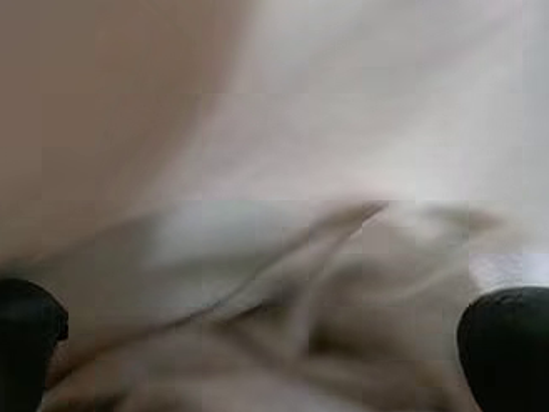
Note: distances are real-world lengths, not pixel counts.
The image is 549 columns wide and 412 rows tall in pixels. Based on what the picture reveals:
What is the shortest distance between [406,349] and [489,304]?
0.048 feet

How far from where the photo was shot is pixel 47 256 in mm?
95

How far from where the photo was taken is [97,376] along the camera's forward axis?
10.1cm

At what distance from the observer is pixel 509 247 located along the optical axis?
0.123m

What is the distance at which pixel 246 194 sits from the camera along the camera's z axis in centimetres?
10.6

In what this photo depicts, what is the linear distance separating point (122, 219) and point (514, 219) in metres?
0.069

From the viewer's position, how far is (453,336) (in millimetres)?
105

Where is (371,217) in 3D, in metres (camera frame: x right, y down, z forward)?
(0.016, 0.002, 0.114)

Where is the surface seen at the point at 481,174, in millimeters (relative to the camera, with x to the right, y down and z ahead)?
(35, -5, 120)

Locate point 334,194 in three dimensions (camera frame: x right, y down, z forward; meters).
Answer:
(0.009, -0.002, 0.111)

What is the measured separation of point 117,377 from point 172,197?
0.029 metres

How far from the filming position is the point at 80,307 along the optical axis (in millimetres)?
100

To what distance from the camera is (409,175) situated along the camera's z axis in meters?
0.116

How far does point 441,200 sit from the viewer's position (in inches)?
4.66

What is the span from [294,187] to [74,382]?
0.046 meters

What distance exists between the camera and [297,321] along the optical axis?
0.107 metres
